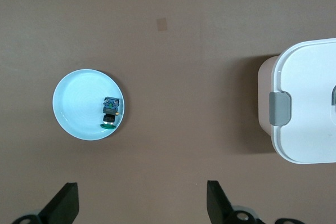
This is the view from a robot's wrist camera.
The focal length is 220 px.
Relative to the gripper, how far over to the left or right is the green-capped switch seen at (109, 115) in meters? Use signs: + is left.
0.110
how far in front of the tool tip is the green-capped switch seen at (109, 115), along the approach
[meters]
0.381
